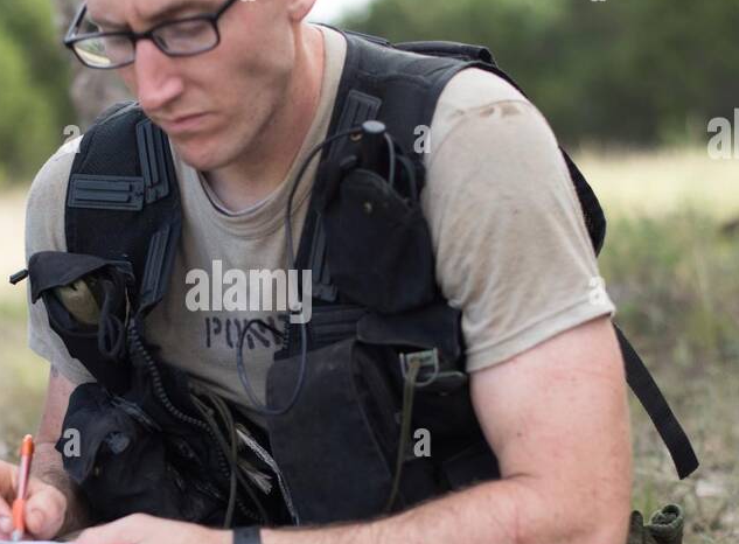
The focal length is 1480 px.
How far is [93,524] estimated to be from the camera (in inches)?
121

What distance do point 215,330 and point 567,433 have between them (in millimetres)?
824

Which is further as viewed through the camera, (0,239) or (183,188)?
(0,239)

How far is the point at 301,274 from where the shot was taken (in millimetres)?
2815

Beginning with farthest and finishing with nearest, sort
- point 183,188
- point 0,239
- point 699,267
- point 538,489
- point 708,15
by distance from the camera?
point 708,15
point 0,239
point 699,267
point 183,188
point 538,489

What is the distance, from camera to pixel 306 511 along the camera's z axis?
2.77 m

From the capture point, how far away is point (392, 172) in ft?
8.70

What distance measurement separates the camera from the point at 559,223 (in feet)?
8.43

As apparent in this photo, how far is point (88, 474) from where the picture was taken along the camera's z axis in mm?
2891

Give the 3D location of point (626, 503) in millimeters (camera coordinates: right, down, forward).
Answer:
(436, 396, 2556)

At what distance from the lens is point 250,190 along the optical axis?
290 cm

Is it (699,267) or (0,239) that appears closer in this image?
(699,267)

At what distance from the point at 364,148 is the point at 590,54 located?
39.2m

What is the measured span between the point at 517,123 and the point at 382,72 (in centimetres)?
35

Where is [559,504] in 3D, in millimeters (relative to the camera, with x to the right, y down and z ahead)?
(315, 387, 2484)

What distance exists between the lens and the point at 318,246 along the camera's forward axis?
279 centimetres

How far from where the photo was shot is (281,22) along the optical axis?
2.74m

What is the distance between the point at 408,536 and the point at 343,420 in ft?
0.82

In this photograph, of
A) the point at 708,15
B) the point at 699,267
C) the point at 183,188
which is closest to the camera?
the point at 183,188

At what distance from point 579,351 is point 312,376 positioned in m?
0.49

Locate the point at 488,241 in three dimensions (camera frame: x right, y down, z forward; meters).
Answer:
(0.20, -0.05, 2.57)

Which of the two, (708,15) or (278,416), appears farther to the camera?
(708,15)

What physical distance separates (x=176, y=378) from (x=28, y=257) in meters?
0.41
